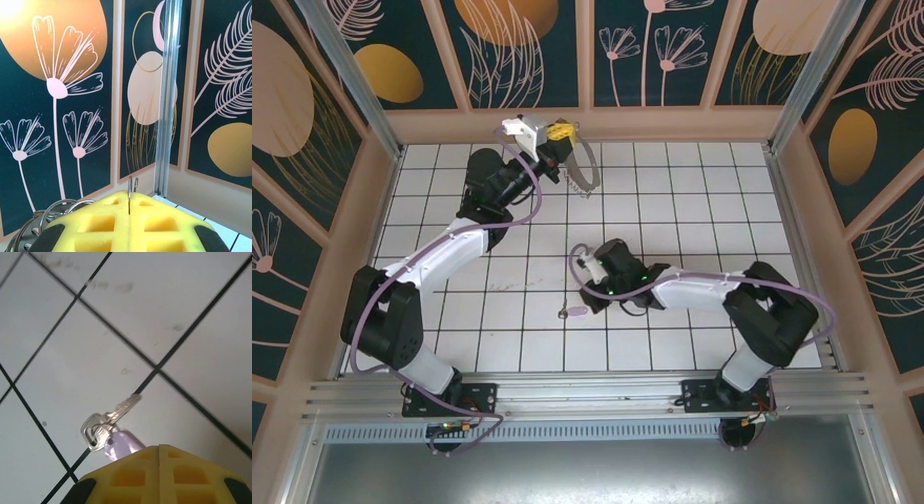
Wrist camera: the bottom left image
- Looking down the gripper's axis, how far ahead of the tips is the key at 112,415?
- ~52mm
- With respect to the gripper, is the key at 112,415 located on the left or on the right?
- left
